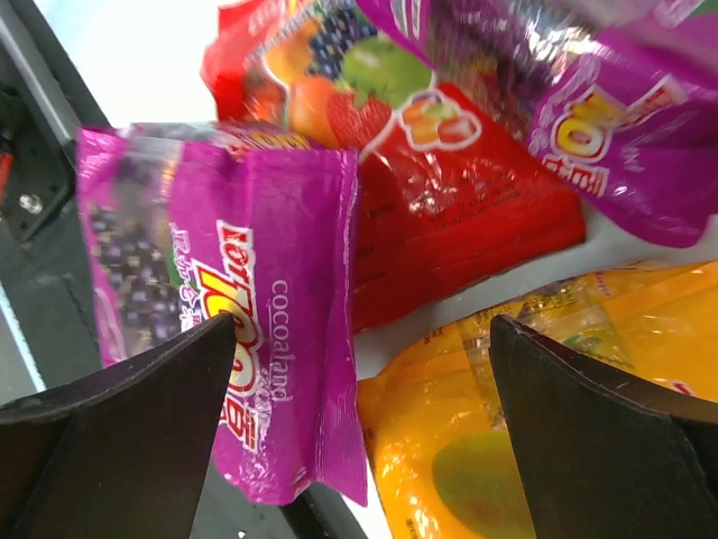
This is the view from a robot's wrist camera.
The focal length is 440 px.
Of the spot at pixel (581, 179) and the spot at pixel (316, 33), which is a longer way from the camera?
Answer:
The spot at pixel (316, 33)
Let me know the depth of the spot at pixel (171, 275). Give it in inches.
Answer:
Approx. 6.5 inches
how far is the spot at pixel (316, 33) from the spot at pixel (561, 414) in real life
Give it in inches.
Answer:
Approx. 6.8 inches
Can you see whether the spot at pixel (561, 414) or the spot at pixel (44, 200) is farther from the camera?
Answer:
The spot at pixel (44, 200)
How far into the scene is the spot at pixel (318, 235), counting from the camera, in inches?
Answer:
Approx. 5.5 inches
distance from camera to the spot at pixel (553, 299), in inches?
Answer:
Approx. 6.4 inches
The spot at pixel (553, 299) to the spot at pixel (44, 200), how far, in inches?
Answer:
Approx. 13.9 inches
